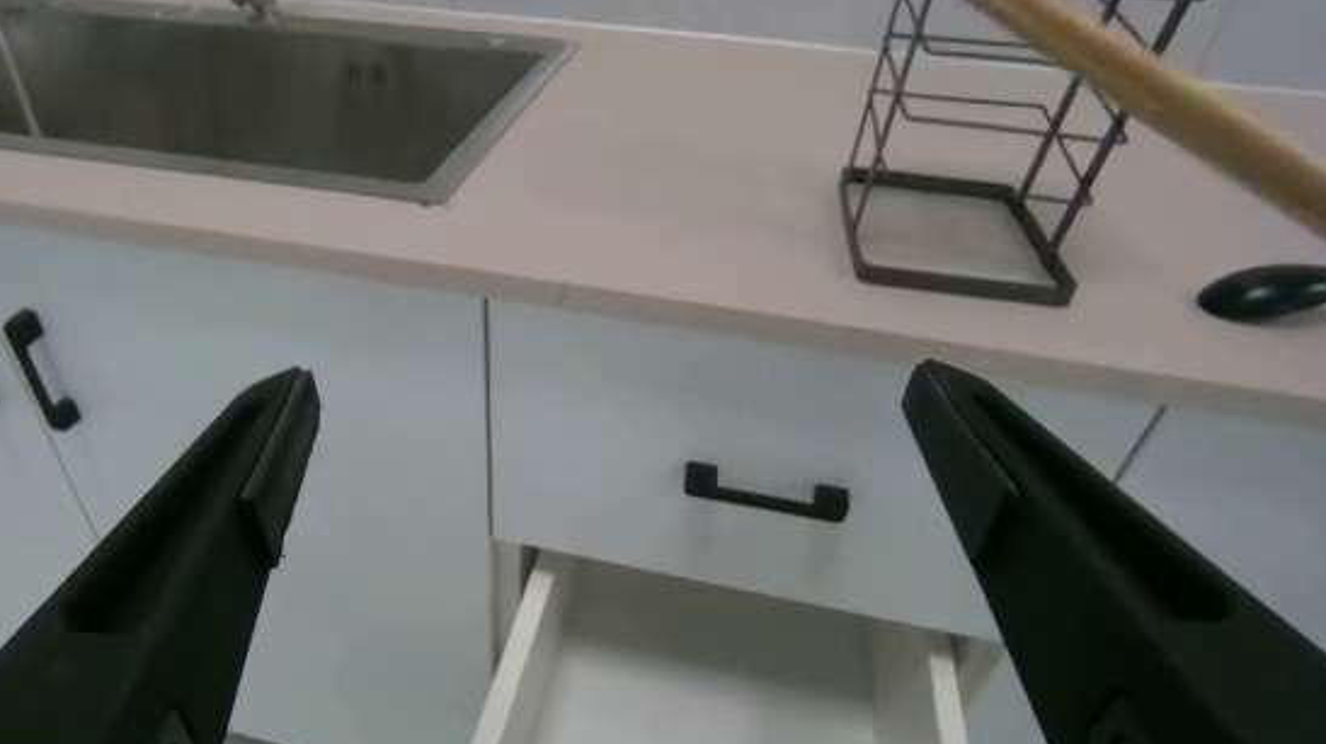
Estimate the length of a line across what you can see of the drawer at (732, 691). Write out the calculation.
Actual size ≈ 33.2 cm
Opposite edges: (490, 691), (958, 691)
Apparent size = 958 - 490 = 468 px
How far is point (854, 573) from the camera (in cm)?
54.3
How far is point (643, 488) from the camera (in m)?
0.54
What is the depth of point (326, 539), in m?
0.65
